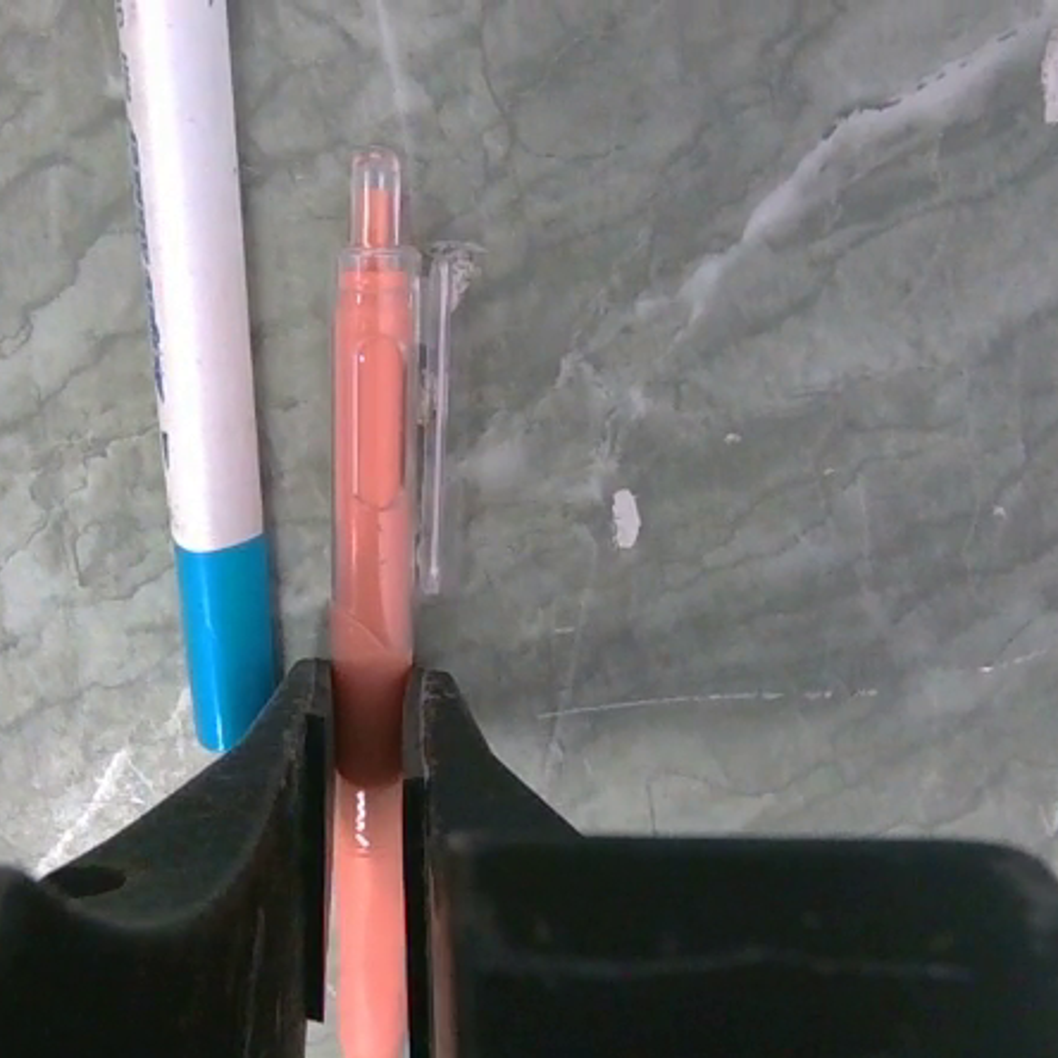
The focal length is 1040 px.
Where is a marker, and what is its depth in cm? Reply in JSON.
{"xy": [167, 72], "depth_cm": 11.9}
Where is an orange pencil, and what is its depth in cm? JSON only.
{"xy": [377, 263], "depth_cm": 13.2}
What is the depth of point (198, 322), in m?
0.128
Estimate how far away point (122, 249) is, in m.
0.136
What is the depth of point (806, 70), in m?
0.124
